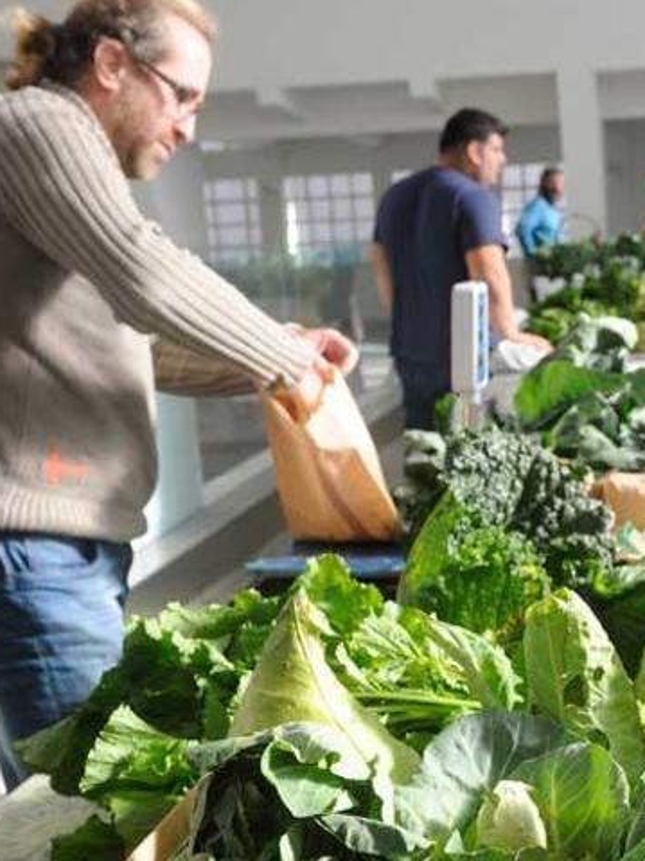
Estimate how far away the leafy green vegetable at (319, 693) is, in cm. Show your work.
Edge pixels: (235, 710), (418, 761)
True span ≈ 15.8 cm
Apparent span = √((418 - 235)² + (761 - 710)²) = 190 px
Focal length ≈ 1340 px
Depth = focal length · true span / apparent span = 1340 · 15.8 / 190 = 111.4 cm
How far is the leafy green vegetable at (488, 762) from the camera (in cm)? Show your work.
Edge pixels: (401, 826), (530, 714)
True span ≈ 13.0 cm
Apparent span = √((530 - 401)² + (826 - 714)²) = 171 px
Depth = focal length · true span / apparent span = 1340 · 13.0 / 171 = 101.9 cm
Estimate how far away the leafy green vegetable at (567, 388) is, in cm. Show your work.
Edge pixels: (521, 424), (621, 369)
True span ≈ 25.9 cm
Apparent span = √((621 - 521)² + (424 - 369)²) = 114 px
Depth = focal length · true span / apparent span = 1340 · 25.9 / 114 = 304.4 cm
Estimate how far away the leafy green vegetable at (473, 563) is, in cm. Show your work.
Edge pixels: (421, 525), (541, 598)
True span ≈ 16.3 cm
Apparent span = √((541 - 421)² + (598 - 525)²) = 140 px
Depth = focal length · true span / apparent span = 1340 · 16.3 / 140 = 156.0 cm
